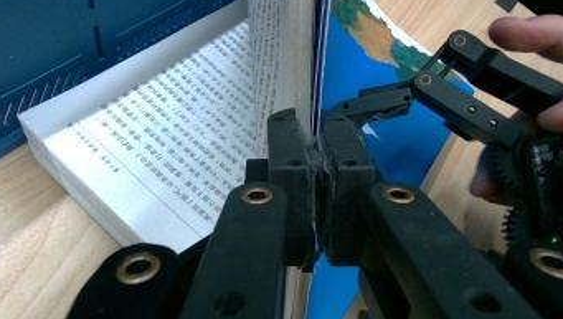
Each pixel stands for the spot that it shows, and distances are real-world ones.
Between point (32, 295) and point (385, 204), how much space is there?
6.70 inches

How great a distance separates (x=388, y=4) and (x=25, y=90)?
30.6cm

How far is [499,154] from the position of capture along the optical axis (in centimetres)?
14.7

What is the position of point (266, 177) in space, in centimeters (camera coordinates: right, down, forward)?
(-0.4, 0.5, 9.4)

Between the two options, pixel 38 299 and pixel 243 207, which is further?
pixel 38 299

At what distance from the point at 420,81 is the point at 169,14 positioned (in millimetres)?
155

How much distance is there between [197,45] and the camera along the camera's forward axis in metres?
0.219

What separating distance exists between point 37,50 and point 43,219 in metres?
0.081

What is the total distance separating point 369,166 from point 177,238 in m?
0.113

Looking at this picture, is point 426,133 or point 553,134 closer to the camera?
point 553,134

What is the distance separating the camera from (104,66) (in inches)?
8.15

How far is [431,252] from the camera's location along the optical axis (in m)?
0.060

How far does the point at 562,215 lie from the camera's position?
0.138 meters

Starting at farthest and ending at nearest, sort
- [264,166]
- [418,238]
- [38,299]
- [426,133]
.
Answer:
[426,133]
[38,299]
[264,166]
[418,238]

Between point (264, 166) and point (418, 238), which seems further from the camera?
point (264, 166)

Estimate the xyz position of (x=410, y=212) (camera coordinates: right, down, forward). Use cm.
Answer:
(2.5, 1.0, 7.1)

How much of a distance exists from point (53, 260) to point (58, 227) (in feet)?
0.052

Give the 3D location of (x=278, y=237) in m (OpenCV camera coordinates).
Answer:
(-0.001, 0.014, 0.065)

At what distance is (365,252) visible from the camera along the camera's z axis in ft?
0.271

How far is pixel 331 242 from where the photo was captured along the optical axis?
0.291ft

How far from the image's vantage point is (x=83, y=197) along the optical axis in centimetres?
17.6

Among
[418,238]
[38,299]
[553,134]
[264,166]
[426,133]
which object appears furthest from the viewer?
[426,133]

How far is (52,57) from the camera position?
17.2 cm
